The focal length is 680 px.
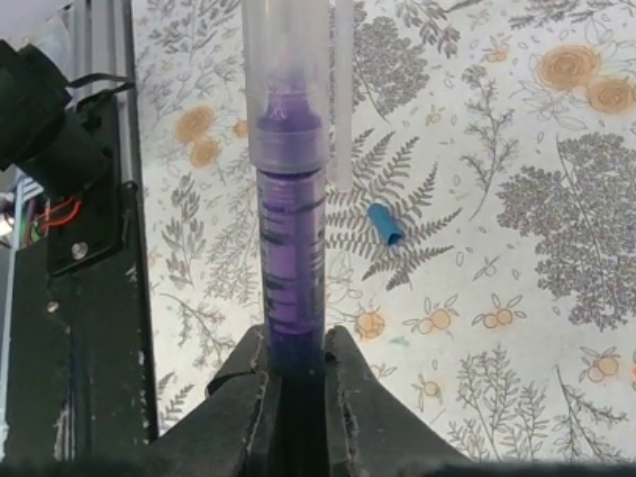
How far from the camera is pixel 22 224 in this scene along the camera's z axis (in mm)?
603

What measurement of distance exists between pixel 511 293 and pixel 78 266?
0.339 meters

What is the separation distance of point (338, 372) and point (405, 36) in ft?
1.536

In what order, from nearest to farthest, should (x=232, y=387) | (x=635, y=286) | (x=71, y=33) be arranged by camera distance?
(x=232, y=387) < (x=635, y=286) < (x=71, y=33)

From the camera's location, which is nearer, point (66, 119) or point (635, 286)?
point (635, 286)

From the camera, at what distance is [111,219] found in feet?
1.800

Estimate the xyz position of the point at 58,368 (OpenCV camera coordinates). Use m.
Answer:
(-0.193, 0.097, 0.495)

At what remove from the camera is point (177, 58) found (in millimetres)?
649

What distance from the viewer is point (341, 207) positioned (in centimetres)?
47.4

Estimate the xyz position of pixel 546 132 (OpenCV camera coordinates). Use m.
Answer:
(0.147, -0.068, 0.440)

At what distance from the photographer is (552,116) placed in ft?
1.457

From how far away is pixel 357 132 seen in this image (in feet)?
1.664

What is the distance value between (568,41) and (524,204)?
13.4 cm

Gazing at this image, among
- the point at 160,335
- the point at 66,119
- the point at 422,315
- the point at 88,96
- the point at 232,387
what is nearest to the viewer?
the point at 232,387

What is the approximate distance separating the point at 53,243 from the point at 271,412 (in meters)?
0.515

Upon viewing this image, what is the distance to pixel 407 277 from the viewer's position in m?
0.424

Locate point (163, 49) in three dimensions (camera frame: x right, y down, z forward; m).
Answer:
(-0.153, -0.186, 0.668)

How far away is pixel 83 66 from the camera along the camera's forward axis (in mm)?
706

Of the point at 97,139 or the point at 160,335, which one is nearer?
the point at 160,335

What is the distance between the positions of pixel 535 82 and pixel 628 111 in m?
0.067

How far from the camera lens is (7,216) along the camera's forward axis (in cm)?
61.8

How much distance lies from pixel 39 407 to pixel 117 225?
0.497 ft

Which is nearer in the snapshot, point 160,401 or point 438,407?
point 438,407
